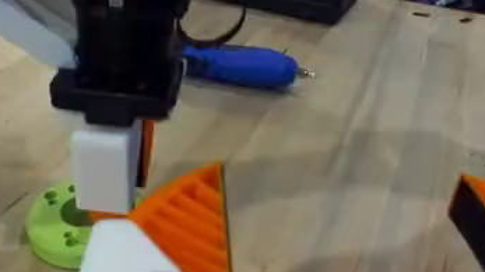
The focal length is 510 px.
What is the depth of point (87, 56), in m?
0.275
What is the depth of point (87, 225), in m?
0.398
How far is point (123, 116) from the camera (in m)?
0.280
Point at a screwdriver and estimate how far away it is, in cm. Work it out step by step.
Location: (243, 66)
Opposite edges: (245, 85), (250, 46)
Apparent size = √((250 - 245)² + (85 - 46)²) = 39 px
True size ≈ 4.5 cm
Distance = focal length × true size / apparent size = 510 × 4.5 / 39 = 58.8 cm
